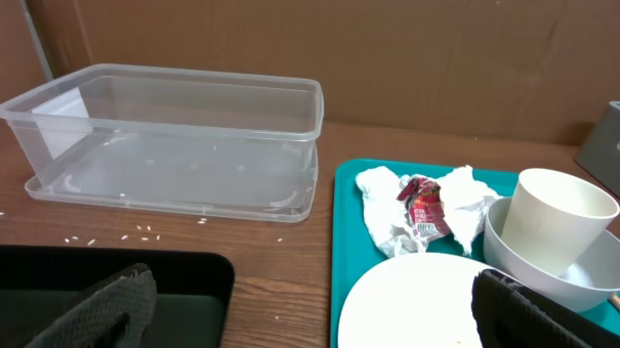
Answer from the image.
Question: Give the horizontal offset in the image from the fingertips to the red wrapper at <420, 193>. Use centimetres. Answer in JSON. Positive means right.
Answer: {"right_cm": 11.4}

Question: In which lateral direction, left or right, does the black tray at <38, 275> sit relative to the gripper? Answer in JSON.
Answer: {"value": "left"}

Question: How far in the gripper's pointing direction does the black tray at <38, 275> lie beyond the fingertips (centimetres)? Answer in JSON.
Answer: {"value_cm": 12.2}

